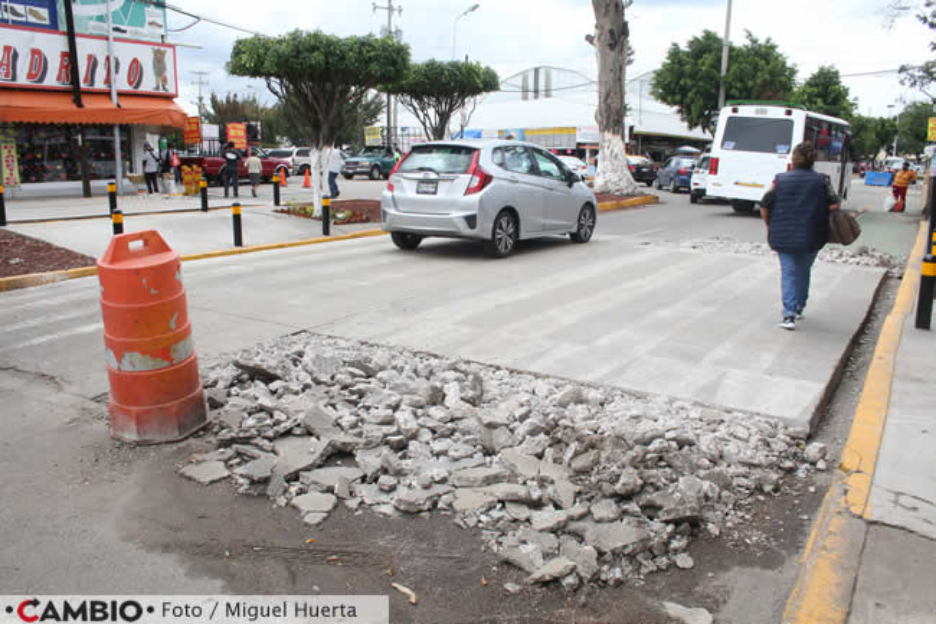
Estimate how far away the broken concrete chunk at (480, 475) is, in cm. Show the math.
Edge pixels: (452, 479), (508, 474)
Actual size: about 29.4 cm
Size in pixels = sqrt((508 - 452)^2 + (479 - 474)^2) = 56 px
Focal length: about 740 px
Depth = focal length * actual size / size in pixels = 740 * 29.4 / 56 = 388.5 cm
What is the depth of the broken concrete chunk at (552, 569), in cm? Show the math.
Edge pixels: (528, 579), (574, 561)
Actual size: about 20.7 cm
Size in pixels = sqrt((574 - 528)^2 + (579 - 561)^2) = 49 px
Depth = focal length * actual size / size in pixels = 740 * 20.7 / 49 = 312.6 cm
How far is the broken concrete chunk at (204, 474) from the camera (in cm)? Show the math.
Edge pixels: (180, 473), (225, 465)
Actual size: about 25.0 cm
Size in pixels = sqrt((225 - 180)^2 + (473 - 465)^2) = 46 px
Depth = focal length * actual size / size in pixels = 740 * 25.0 / 46 = 402.2 cm
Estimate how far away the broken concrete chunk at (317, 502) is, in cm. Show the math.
Edge pixels: (291, 503), (337, 501)
Actual size: about 23.0 cm
Size in pixels = sqrt((337 - 291)^2 + (503 - 501)^2) = 46 px
Depth = focal length * actual size / size in pixels = 740 * 23.0 / 46 = 370.0 cm
